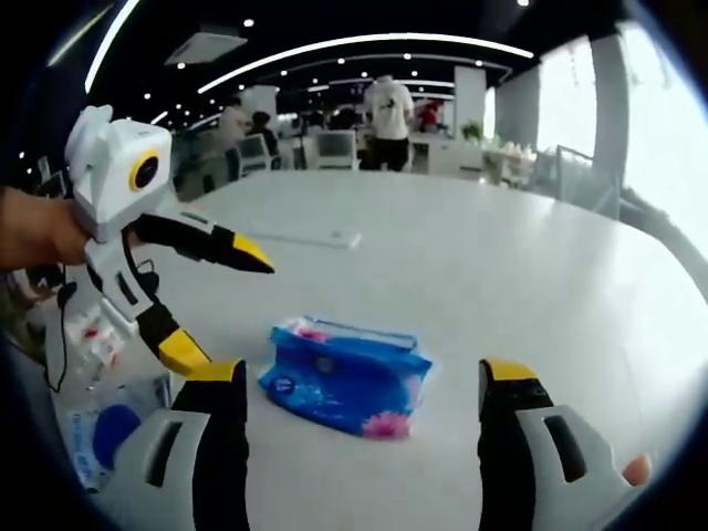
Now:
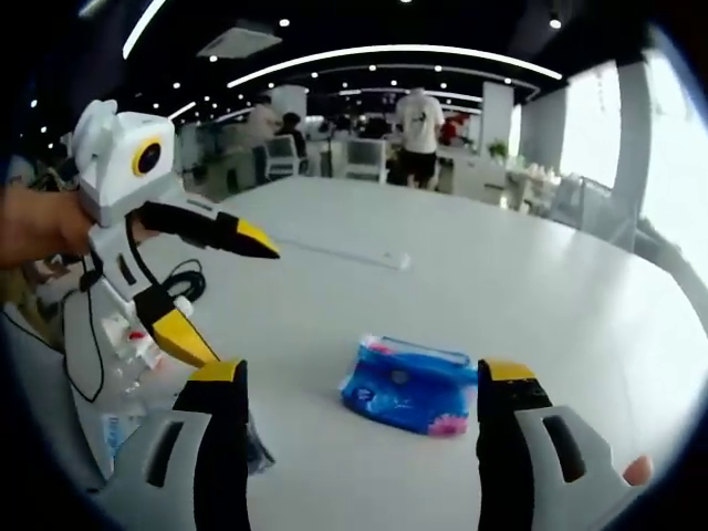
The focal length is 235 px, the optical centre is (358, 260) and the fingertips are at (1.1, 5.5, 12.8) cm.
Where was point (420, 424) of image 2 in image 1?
[353, 423]
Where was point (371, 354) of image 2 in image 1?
[292, 339]
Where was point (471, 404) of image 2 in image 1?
[417, 398]
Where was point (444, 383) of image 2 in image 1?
[382, 372]
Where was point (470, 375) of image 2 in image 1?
[414, 362]
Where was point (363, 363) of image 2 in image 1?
[280, 349]
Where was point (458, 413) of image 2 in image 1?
[401, 409]
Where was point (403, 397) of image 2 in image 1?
[329, 390]
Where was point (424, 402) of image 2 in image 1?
[357, 396]
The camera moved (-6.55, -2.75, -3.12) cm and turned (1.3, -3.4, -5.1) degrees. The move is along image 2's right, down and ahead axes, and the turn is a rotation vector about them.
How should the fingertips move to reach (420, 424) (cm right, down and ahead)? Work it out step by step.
In image 1: (353, 423)
Lens distortion: too large to triangulate
Depth ≈ 17.7 cm
Right of the camera ≈ 5.9 cm
Down from the camera ≈ 15.4 cm
From the fingertips = (right, down, depth) − fingertips = (5.9, 15.4, 17.7) − (1.1, 5.5, 12.8) = (4.8, 9.9, 4.9) cm
Between the fingers? no
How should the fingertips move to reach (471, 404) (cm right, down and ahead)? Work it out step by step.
In image 1: (417, 398)
Lens distortion: too large to triangulate
Depth ≈ 19.4 cm
Right of the camera ≈ 12.0 cm
Down from the camera ≈ 15.2 cm
From the fingertips = (right, down, depth) − fingertips = (12.0, 15.2, 19.4) − (1.1, 5.5, 12.8) = (10.9, 9.7, 6.6) cm
Between the fingers? no
